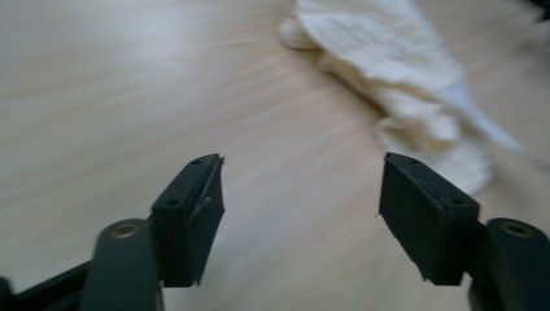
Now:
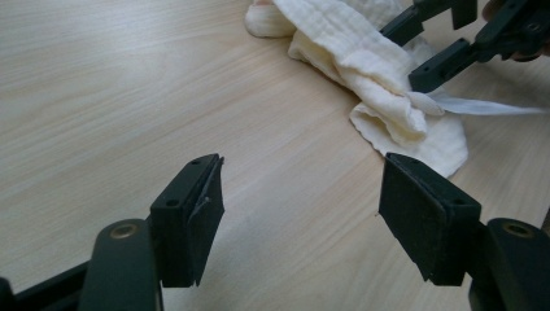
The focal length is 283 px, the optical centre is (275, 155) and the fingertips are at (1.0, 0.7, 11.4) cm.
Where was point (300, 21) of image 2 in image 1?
[324, 40]
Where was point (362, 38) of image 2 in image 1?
[389, 49]
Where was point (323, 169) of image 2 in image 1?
[346, 178]
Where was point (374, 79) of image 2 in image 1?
[401, 88]
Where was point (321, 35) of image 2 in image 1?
[345, 51]
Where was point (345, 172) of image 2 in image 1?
[368, 183]
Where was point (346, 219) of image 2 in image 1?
[366, 226]
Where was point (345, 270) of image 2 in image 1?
[361, 273]
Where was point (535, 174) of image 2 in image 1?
out of view
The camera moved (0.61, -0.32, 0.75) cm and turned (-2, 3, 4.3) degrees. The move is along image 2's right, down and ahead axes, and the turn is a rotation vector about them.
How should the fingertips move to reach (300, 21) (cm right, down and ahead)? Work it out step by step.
Same point in image 1: (324, 40)
Lens distortion: small
With the camera's turn undone = (324, 40) rotated by (2, -3, -4.3) degrees = (300, 26)
Shift in y = 26 - 21 = 5 px, too small to triangulate
Depth by eye ~ 20.4 cm
Right of the camera = (x - centre x) * depth / focal length = (300 - 275) * 20.4 / 283 = 1.8 cm
Down from the camera = (y - centre y) * depth / focal length = (21 - 155) * 20.4 / 283 = -9.7 cm
From the fingertips = (right, down, depth) - fingertips = (1.8, -9.7, 20.4) - (1.0, 0.7, 11.4) = (0.8, -10.4, 9.0) cm
Is that point where the fingertips would close? no
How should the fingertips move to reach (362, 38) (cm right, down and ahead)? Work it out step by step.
Same point in image 1: (389, 49)
Lens distortion: small
With the camera's turn undone = (389, 49) rotated by (2, -3, -4.3) degrees = (365, 32)
Shift in y = 32 - 38 = -6 px, too small to triangulate
Depth by eye ~ 20.2 cm
Right of the camera ~ 6.3 cm
Down from the camera ~ -8.5 cm
From the fingertips = (right, down, depth) - fingertips = (6.3, -8.5, 20.2) - (1.0, 0.7, 11.4) = (5.3, -9.2, 8.8) cm
Is that point where the fingertips would close? no
